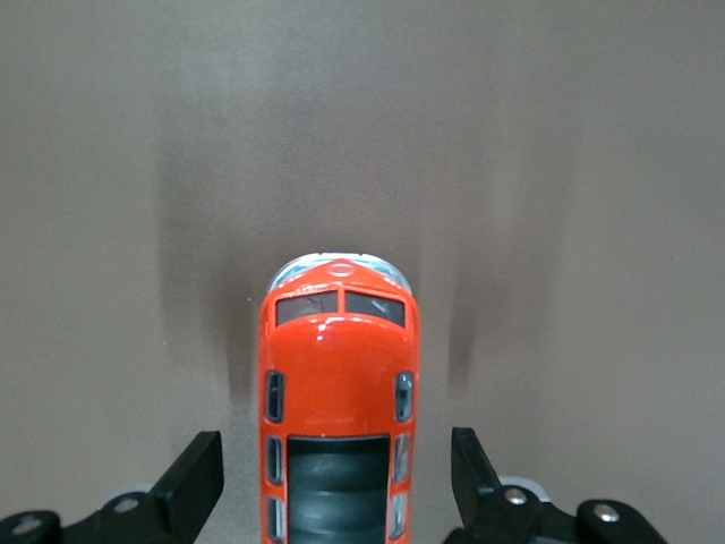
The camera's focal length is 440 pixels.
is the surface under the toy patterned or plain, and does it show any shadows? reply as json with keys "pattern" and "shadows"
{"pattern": "plain", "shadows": true}
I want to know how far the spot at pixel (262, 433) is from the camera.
~11.9 centimetres
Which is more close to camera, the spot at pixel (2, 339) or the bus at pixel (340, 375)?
the bus at pixel (340, 375)
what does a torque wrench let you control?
how tightly a bolt is turned
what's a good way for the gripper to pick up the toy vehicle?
gently pinch it by its sides
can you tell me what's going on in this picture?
a shiny orange-red toy van or bus with a dark opening in its roof sits on a plain greyish surface between two black gripper fingers.
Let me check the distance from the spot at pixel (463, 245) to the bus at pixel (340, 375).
~7.7 centimetres
